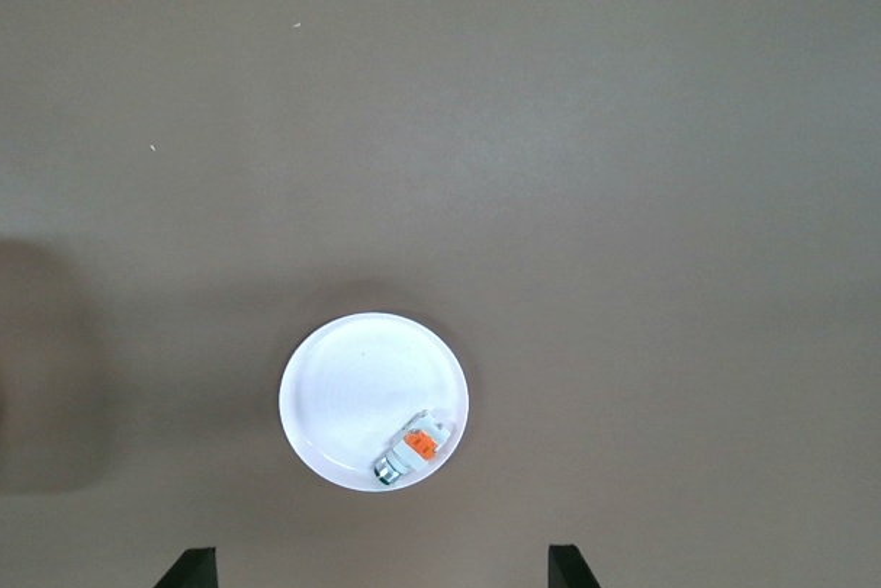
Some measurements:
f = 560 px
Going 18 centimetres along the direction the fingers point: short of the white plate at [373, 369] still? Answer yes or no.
Yes

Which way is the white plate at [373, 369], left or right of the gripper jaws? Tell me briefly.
To reach the white plate at [373, 369], the hand has to go left.

